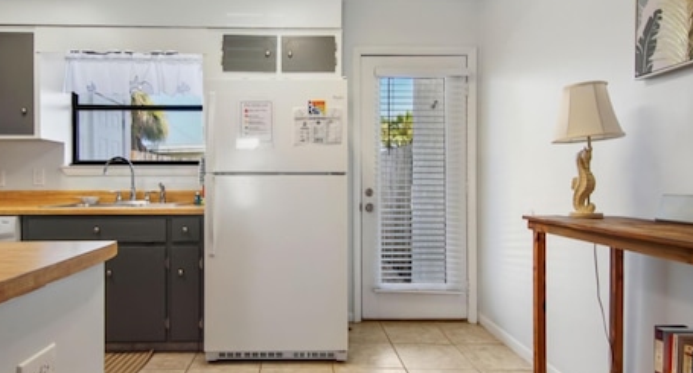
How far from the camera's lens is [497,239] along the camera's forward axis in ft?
10.9

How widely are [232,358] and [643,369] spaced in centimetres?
208

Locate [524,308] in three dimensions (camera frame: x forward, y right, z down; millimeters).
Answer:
(2986, 1107, 764)

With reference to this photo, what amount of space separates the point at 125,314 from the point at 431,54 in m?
2.94

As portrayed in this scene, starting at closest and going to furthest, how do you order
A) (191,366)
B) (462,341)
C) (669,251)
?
(669,251) < (191,366) < (462,341)

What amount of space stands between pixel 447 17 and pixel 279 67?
1.46 m

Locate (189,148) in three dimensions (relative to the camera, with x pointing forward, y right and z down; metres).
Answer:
(3.45, -1.27, -0.31)

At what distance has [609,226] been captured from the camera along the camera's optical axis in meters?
1.61

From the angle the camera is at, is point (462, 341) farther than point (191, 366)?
Yes

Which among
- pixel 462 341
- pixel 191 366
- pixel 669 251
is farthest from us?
pixel 462 341

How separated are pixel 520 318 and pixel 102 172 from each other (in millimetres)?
3124

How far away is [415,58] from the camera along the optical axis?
3.59 m

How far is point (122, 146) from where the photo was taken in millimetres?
3383

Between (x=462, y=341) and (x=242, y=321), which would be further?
(x=462, y=341)

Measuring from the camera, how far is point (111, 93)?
10.8ft

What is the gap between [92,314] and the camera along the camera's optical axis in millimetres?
1052

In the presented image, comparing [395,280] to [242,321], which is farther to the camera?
[395,280]

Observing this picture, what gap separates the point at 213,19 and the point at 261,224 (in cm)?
153

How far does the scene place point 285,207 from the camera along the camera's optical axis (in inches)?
107

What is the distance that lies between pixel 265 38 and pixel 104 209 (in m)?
1.59

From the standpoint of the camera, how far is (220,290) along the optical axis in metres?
2.70

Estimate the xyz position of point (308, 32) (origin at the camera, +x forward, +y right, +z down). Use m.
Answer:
(3.12, -0.28, -1.10)

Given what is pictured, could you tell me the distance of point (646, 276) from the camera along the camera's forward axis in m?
1.95
